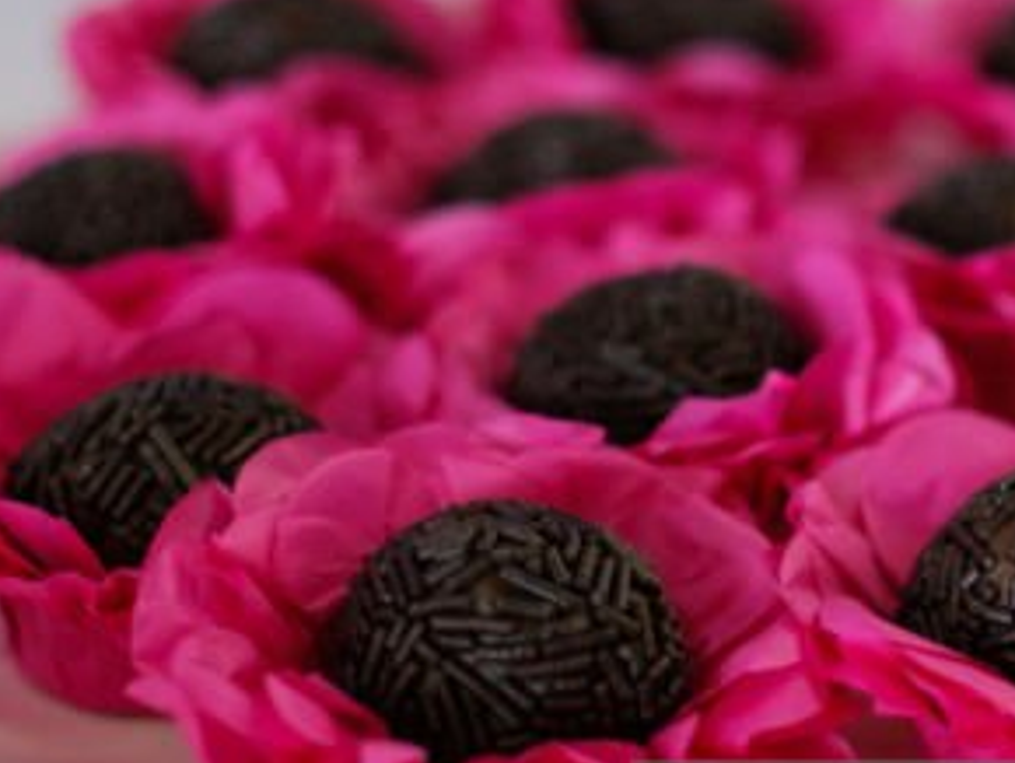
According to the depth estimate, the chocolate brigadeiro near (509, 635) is 42.9 cm from the camera.
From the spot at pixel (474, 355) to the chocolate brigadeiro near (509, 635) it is 6.4 cm.
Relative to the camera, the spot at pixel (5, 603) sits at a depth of 46.1 cm.
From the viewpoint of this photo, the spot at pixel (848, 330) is 48.5 cm away.
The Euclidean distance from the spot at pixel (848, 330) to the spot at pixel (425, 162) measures 6.8 cm.
